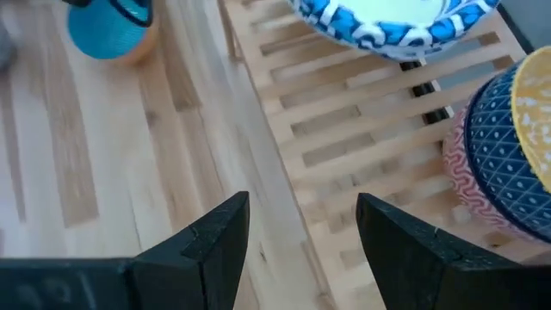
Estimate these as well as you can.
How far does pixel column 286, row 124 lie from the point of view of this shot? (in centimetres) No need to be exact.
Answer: 24 centimeters
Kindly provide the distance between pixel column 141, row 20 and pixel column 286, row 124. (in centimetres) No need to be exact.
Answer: 31 centimeters
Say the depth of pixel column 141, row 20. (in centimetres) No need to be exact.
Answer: 40 centimeters
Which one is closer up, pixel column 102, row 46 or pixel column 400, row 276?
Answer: pixel column 400, row 276
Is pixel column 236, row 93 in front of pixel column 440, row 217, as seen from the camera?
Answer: no
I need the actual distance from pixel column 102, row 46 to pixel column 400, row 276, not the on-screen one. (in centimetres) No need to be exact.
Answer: 47 centimeters
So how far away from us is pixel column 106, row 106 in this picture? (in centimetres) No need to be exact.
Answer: 42 centimeters
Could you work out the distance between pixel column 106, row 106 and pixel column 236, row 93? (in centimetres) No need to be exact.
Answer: 20 centimeters
